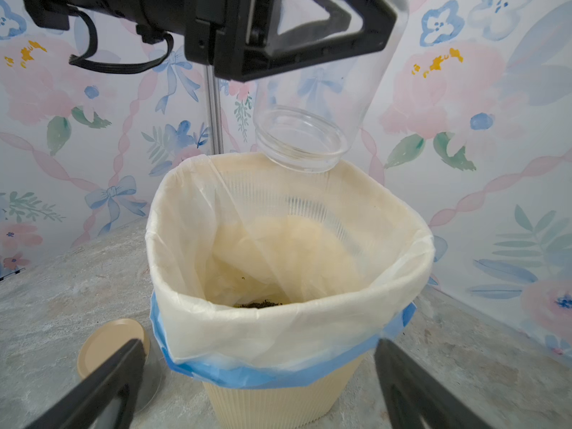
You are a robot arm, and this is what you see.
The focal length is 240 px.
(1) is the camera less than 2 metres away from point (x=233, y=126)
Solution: Yep
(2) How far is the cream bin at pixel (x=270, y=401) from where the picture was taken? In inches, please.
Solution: 9.8 inches
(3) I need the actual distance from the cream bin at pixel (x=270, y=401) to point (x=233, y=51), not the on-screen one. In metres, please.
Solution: 0.289 metres
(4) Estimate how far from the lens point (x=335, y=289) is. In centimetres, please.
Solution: 38.0 centimetres
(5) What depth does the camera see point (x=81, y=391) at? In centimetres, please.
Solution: 6.3 centimetres
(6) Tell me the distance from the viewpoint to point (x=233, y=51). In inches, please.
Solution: 4.5 inches
